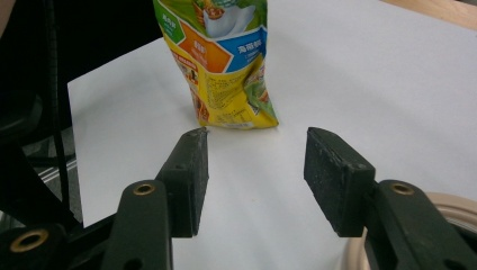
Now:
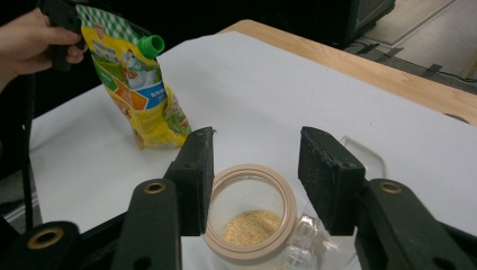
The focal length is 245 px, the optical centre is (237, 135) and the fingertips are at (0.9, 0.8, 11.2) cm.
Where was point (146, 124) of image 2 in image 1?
[221, 94]
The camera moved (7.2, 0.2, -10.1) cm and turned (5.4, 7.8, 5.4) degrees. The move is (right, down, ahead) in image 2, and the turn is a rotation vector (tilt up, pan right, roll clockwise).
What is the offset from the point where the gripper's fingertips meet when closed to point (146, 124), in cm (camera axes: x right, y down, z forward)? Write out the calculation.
Same point in image 1: (221, 94)
Lens distortion: small
Corrected for the turn = (221, 94) rotated by (-5.4, -7.8, -5.4) degrees = (185, 120)
Shift in x = 185 − 146 = 39 px
Pixels from centre = 185 − 237 = -52 px
Depth = (focal length × move right − pixels from centre × move ahead) ÷ shift = (245 × 7.2 − (-52) × (-10.1)) ÷ 39 = (1764 − 525.2) ÷ 39 = 1238.8 ÷ 39 = 31.8 cm
Right of the camera = (x − centre x) × depth ÷ focal length = (146 − 237) × 31.8 ÷ 245 = -11.8 cm
Down from the camera = (y − centre y) × depth ÷ focal length = (124 − 135) × 31.8 ÷ 245 = -1.4 cm
Offset = (right, down, depth) − fingertips = (-11.8, -1.4, 31.8) − (0.9, 0.8, 11.2) = (-12.7, -2.2, 20.6) cm
If I closed now, would that point be between the fingertips? no
